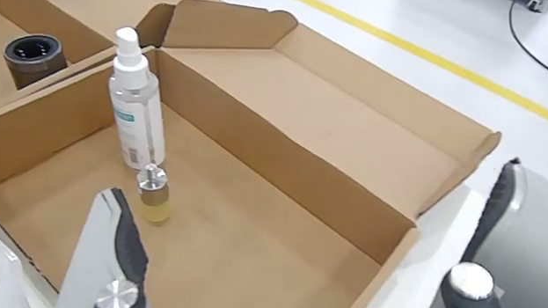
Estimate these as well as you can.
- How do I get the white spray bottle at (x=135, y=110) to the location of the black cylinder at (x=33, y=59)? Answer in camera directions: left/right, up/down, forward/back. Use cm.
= left 10.8; up 5.3; forward 3.1
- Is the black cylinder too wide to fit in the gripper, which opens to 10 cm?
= No
